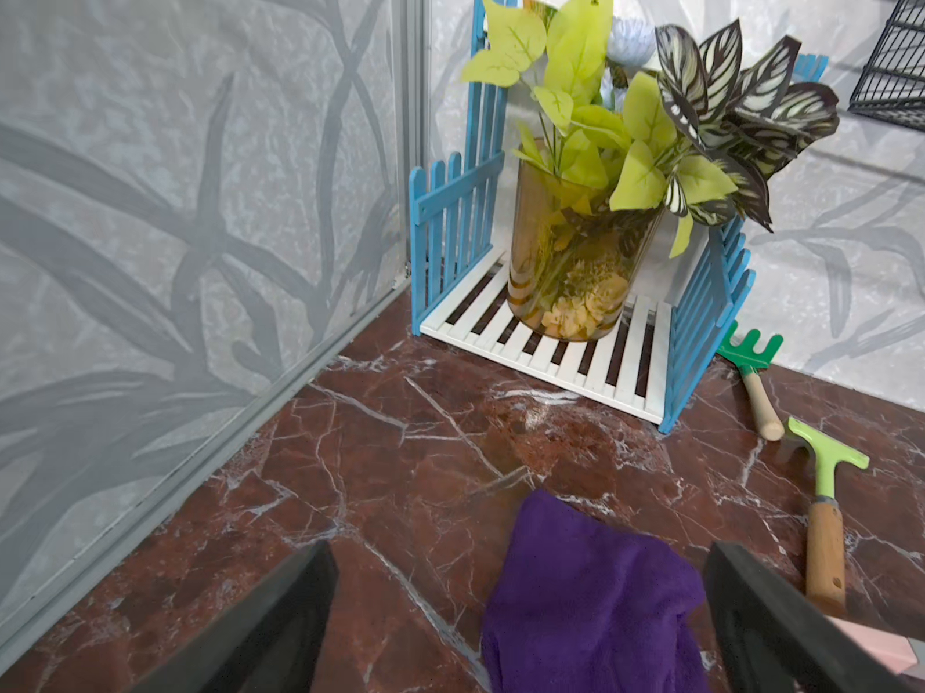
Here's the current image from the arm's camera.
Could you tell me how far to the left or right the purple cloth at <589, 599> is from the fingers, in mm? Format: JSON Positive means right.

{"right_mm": 47}

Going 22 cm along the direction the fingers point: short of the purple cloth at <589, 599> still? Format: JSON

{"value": false}

